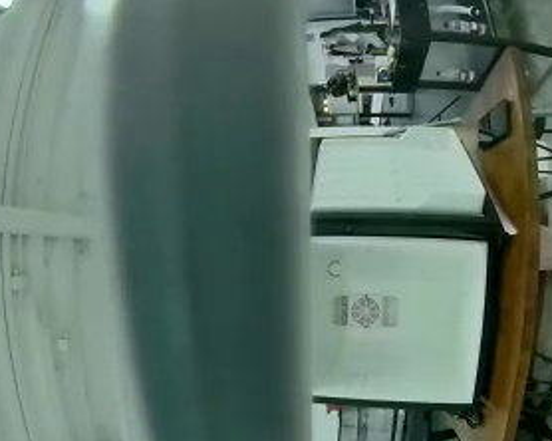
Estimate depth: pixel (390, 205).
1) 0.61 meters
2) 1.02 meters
1)
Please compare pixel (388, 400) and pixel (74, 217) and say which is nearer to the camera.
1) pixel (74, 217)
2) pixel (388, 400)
2)
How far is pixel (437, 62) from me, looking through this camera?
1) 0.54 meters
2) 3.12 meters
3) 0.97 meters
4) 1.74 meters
4)
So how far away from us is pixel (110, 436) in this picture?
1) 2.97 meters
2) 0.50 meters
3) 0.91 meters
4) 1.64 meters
4)
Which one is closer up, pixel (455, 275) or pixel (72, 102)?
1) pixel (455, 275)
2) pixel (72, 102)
1)
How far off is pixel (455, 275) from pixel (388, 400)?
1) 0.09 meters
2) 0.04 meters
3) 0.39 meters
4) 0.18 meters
3)
